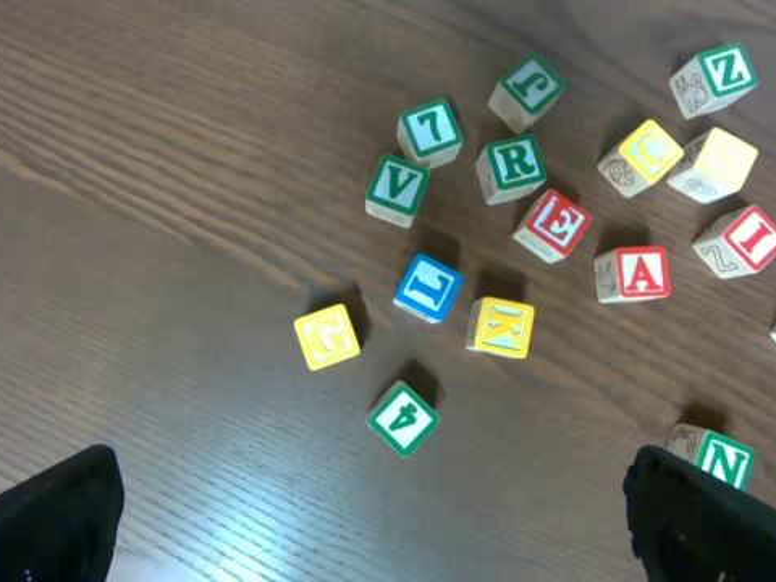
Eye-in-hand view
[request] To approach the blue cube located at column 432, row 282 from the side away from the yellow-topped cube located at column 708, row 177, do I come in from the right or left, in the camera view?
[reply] left
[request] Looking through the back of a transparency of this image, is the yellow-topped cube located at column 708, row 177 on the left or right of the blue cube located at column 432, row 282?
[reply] left
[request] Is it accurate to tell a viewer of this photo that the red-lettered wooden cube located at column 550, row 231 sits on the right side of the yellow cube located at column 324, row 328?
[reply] yes
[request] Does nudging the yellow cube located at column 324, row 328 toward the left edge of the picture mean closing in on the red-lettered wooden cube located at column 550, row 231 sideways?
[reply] no
